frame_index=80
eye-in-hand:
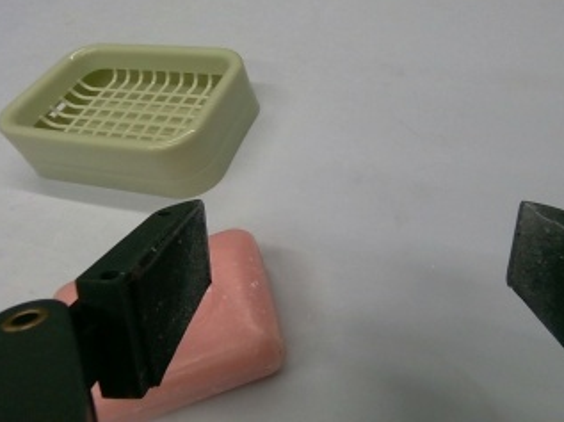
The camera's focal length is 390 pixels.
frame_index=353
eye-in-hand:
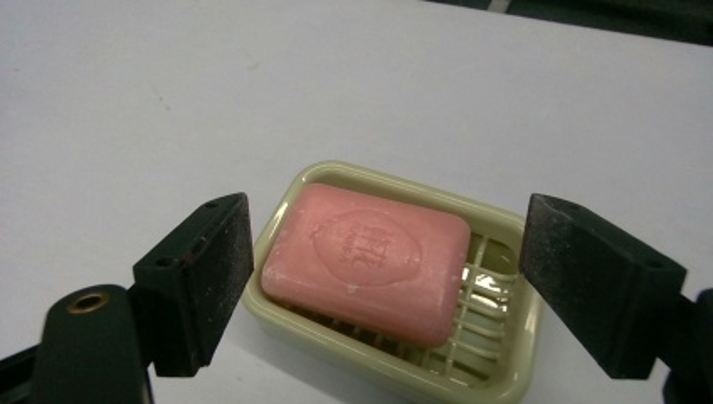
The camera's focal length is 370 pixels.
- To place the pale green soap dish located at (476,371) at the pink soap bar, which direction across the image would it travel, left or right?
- left
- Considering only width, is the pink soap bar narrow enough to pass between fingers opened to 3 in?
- yes
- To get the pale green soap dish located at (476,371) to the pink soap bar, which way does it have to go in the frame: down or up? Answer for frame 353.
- up
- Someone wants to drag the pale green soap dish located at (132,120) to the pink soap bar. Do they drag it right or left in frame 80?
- right
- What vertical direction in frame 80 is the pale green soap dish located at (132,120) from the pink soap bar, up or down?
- up
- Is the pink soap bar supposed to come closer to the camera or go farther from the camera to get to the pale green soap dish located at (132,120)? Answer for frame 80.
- farther
